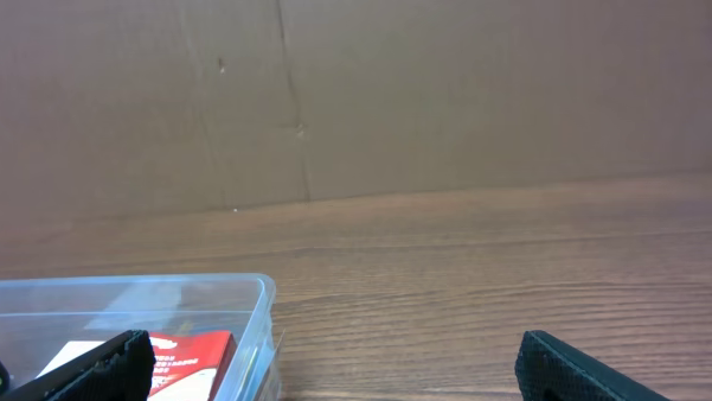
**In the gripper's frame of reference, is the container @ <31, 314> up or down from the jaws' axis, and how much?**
Down by 6.0 inches

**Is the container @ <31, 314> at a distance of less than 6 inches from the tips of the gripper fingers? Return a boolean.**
False

